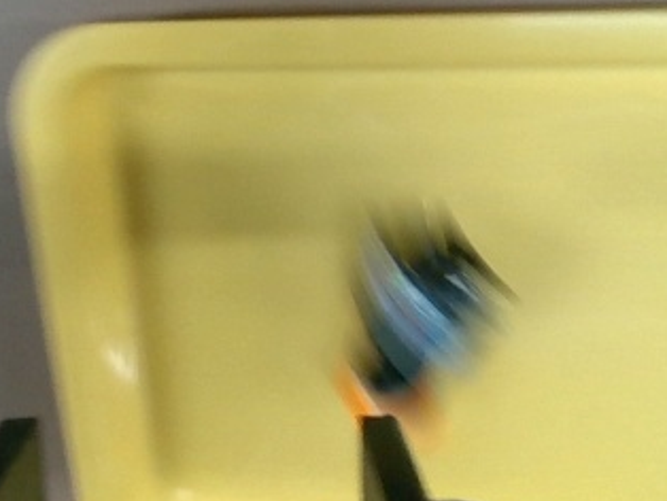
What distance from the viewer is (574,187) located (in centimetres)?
30.2

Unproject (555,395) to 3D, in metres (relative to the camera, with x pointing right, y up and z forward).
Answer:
(0.087, -0.056, 0.342)

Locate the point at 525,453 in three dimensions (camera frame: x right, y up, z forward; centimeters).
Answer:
(7.7, -8.2, 35.6)

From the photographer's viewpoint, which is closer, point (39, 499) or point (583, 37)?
point (39, 499)

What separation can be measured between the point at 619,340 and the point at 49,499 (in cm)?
26.3

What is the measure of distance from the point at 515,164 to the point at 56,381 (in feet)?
0.704

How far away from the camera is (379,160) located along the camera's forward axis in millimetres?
302

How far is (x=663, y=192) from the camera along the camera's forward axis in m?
0.300

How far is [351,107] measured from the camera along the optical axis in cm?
29.3

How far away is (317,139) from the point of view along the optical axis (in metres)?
0.300

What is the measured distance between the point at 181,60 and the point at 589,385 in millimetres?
202

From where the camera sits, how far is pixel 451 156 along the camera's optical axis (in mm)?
299

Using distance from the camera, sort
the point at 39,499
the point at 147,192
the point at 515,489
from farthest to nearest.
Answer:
the point at 515,489
the point at 147,192
the point at 39,499

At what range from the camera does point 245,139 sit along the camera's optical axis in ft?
0.990

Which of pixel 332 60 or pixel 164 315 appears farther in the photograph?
pixel 164 315

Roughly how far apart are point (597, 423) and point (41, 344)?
0.759 feet

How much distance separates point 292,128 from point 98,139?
74 mm

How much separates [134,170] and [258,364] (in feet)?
0.317

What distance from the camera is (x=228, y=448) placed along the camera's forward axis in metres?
0.369

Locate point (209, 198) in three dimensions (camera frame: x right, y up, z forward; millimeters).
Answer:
(-48, 20, 314)

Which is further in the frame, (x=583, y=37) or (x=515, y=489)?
(x=515, y=489)

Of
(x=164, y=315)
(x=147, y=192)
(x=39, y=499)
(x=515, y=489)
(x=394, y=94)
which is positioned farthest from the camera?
(x=515, y=489)

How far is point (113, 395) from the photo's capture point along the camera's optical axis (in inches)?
13.68
